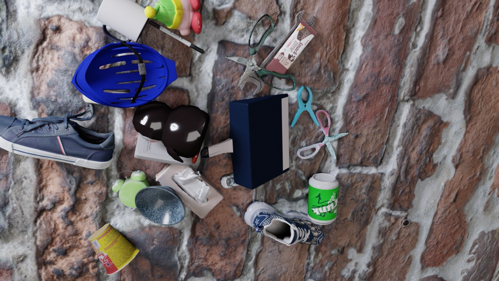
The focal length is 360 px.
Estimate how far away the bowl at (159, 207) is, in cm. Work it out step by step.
Edges: (135, 205), (184, 205)
Physical size parallel to the image plane ≈ 13.0 cm
Size in pixels = 184 − 135 = 49 px
Distance = focal length × physical size ÷ size in pixels = 360 × 13.0 ÷ 49 = 95.5 cm
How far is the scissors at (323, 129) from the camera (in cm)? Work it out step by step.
Edges: (325, 110), (302, 159)
Physical size parallel to the image plane ≈ 16.0 cm
Size in pixels = √((325 − 302)² + (159 − 110)²) = 54 px
Distance = focal length × physical size ÷ size in pixels = 360 × 16.0 ÷ 54 = 106.7 cm
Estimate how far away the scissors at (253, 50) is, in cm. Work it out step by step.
Edges: (263, 15), (291, 90)
Physical size parallel to the image plane ≈ 21.2 cm
Size in pixels = √((291 − 263)² + (90 − 15)²) = 80 px
Distance = focal length × physical size ÷ size in pixels = 360 × 21.2 ÷ 80 = 95.4 cm
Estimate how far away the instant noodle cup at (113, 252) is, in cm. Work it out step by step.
Edges: (97, 229), (125, 266)
Physical size parallel to the image plane ≈ 12.6 cm
Size in pixels = √((125 − 97)² + (266 − 229)²) = 46 px
Distance = focal length × physical size ÷ size in pixels = 360 × 12.6 ÷ 46 = 98.6 cm
